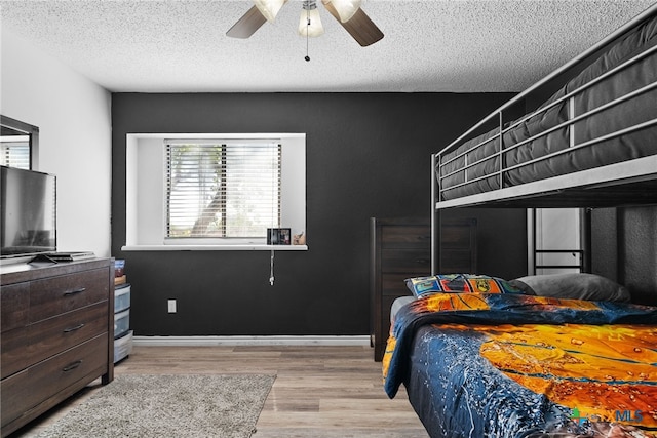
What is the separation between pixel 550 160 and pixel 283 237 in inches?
121

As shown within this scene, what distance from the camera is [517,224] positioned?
4.43m

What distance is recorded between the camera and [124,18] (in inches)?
111

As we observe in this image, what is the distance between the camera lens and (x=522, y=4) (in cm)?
268

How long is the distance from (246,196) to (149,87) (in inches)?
51.9

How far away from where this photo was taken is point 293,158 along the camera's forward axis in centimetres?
461

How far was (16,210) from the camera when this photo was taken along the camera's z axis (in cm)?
275

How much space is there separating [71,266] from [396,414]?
6.99 feet

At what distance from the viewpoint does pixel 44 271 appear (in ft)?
8.44

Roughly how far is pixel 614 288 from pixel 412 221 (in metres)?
1.52

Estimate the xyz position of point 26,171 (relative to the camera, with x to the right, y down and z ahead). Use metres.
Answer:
(-1.82, -0.28, 2.83)

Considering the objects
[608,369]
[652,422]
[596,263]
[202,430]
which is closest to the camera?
[652,422]

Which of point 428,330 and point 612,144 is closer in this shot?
point 612,144

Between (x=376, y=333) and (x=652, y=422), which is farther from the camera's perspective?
(x=376, y=333)

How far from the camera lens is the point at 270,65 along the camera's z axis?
144 inches

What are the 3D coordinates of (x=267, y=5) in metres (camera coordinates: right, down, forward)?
(-0.27, -0.94, 2.06)

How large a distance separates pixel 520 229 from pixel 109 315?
141 inches

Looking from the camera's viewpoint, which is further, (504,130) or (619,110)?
(504,130)

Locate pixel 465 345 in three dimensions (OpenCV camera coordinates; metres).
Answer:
(0.53, 0.49, 1.81)

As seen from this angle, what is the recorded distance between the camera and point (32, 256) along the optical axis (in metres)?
2.95

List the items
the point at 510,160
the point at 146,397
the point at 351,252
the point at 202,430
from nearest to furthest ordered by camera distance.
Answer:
1. the point at 510,160
2. the point at 202,430
3. the point at 146,397
4. the point at 351,252

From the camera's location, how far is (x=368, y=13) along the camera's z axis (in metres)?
2.78

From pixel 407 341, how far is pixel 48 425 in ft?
6.62
